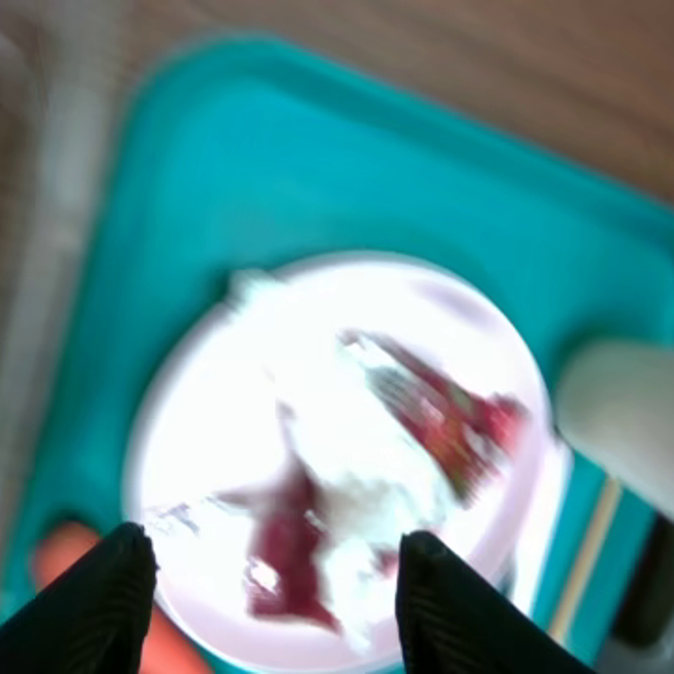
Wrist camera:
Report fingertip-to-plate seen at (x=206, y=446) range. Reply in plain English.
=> The fingertips are 15.9 cm from the plate seen at (x=206, y=446).
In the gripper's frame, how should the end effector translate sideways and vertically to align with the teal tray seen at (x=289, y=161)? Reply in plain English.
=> Aligning the claw with the teal tray seen at (x=289, y=161) in the gripper's frame takes 0.5 cm to the right and 2.9 cm up.
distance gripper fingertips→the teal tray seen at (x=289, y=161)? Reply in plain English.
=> Estimated at 17.9 cm.
